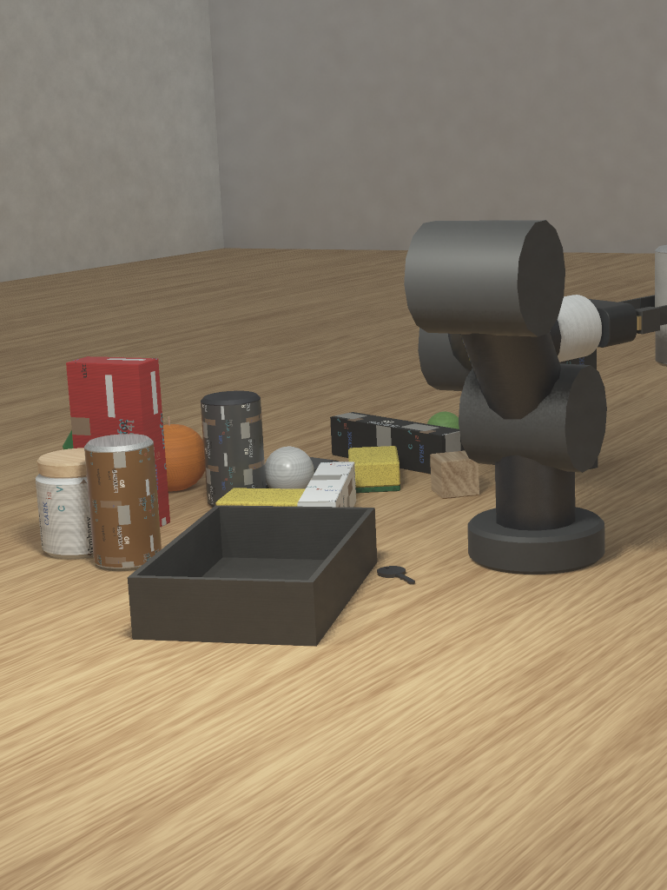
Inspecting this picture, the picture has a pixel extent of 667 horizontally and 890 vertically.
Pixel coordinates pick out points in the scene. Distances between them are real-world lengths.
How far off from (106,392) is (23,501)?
0.245 m

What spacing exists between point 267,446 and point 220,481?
12.88 inches

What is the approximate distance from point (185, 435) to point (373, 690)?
2.202 feet

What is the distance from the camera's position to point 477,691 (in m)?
1.104

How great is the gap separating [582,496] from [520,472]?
278 millimetres

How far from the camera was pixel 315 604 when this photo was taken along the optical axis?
1.211m

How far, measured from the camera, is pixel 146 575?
1243 millimetres

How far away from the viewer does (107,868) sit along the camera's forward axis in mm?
867

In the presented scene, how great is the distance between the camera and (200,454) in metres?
1.730

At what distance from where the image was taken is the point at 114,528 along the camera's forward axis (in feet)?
4.705

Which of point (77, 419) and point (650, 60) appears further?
point (650, 60)

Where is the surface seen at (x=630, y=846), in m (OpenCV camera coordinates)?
(0.170, 0.229, 0.863)

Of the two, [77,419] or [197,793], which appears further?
[77,419]

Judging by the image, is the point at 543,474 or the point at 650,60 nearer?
the point at 543,474

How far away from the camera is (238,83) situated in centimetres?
494.0

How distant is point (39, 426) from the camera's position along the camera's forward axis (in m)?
2.179

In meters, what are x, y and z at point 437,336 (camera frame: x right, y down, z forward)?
(0.104, -0.109, 1.517)
